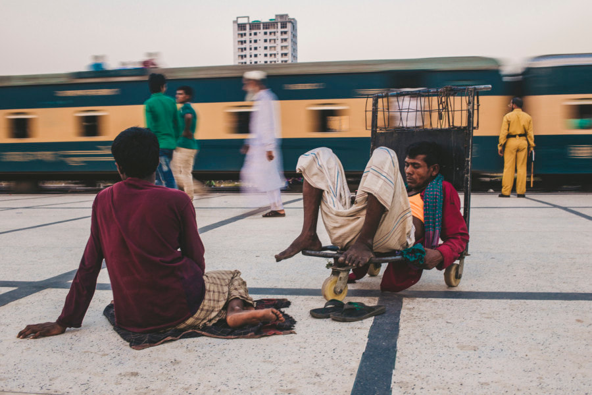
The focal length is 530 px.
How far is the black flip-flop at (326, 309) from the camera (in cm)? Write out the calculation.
Edge pixels: (312, 317), (342, 301)
Physical size ≈ 19.1 cm
Size in the image = sqrt((342 - 312)^2 + (317 - 301)^2) = 34 px
Depth = focal length * physical size / size in the image = 530 * 19.1 / 34 = 297.7 cm
